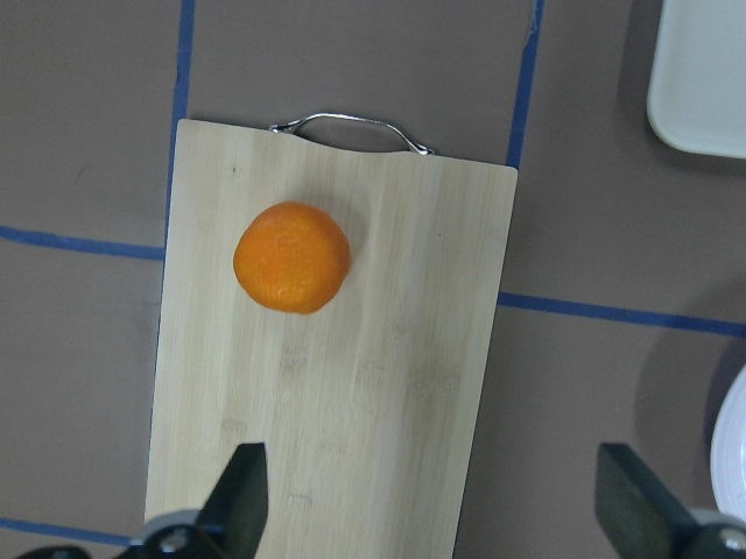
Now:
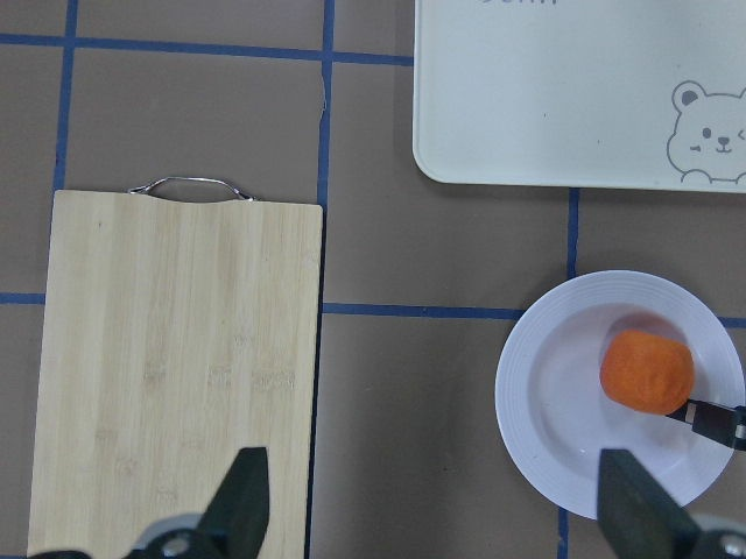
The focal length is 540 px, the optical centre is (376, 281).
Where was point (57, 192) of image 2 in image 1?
[181, 122]
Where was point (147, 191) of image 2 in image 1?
[294, 130]
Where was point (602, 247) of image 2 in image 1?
out of view
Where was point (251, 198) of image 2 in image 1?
[425, 151]
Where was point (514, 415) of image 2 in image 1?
[730, 457]
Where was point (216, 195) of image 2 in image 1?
[381, 142]
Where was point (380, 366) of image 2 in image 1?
[562, 376]
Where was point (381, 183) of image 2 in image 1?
[597, 144]
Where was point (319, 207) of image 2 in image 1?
[515, 171]
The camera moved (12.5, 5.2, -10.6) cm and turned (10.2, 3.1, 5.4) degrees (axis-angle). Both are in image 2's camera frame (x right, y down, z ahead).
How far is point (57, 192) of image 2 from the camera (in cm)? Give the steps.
In image 1: (181, 122)
Lens distortion: small
With the camera's turn undone = (181, 122) rotated by (-10.2, -3.1, -5.4) degrees = (145, 240)
Disparity in x = 145 - 57 = 88 px
Pixels from centre = 145 - 376 = -231 px
Depth = (focal length * move right - pixels from centre * move ahead) / disparity = (540 * 12.5 - (-231) * (-10.6)) / 88 = (6750 - 2448.6) / 88 = 4301.4 / 88 = 48.9 cm
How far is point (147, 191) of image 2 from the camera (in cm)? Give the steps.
In image 1: (294, 130)
Lens distortion: small
With the camera's turn undone = (294, 130) rotated by (-10.2, -3.1, -5.4) degrees = (258, 238)
Disparity in x = 258 - 147 = 111 px
Pixels from centre = 258 - 376 = -118 px
Depth = (focal length * move right - pixels from centre * move ahead) / disparity = (540 * 12.5 - (-118) * (-10.6)) / 111 = (6750 - 1250.8) / 111 = 5499.2 / 111 = 49.5 cm
